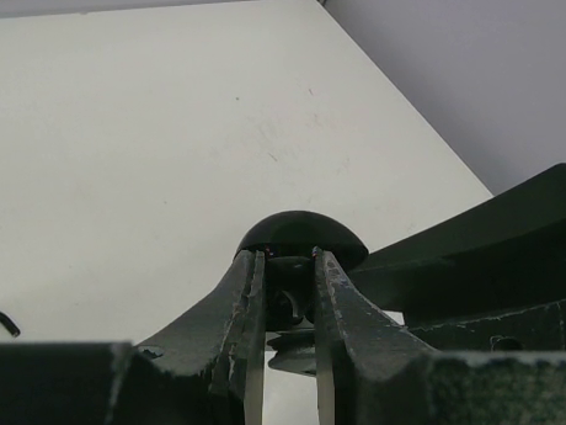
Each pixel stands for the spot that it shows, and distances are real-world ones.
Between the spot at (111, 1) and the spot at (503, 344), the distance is 64.9 centimetres.
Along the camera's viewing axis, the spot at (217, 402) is 6.3 centimetres out.
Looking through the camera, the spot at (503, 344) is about 15.9 centimetres away.
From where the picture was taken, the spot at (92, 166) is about 48.2 centimetres away.
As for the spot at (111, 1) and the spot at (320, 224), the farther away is the spot at (111, 1).
